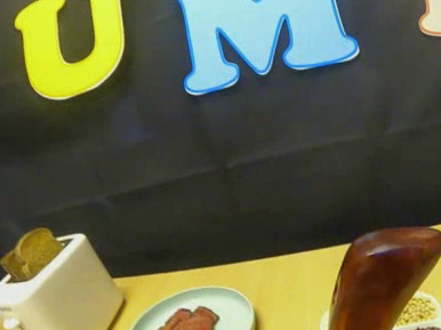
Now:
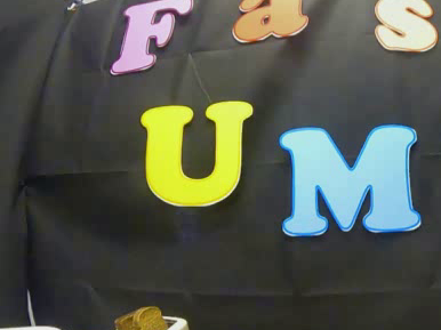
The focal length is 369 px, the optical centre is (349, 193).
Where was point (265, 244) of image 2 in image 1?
[171, 114]
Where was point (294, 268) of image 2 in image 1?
[210, 135]
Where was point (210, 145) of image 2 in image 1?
[88, 21]
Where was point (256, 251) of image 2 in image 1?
[163, 125]
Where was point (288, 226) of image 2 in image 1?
[191, 84]
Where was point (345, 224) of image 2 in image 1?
[261, 66]
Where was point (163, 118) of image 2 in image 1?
[36, 12]
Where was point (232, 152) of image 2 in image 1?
[112, 19]
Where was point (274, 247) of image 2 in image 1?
[182, 114]
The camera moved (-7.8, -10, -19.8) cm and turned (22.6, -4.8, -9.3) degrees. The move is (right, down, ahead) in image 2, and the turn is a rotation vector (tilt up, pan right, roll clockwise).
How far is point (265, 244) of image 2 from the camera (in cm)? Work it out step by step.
In image 1: (171, 114)
Lens distortion: too large to triangulate
Estimated depth ≈ 92.3 cm
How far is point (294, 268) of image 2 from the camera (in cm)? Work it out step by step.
In image 1: (210, 135)
Lens distortion: too large to triangulate
Estimated depth ≈ 91.5 cm
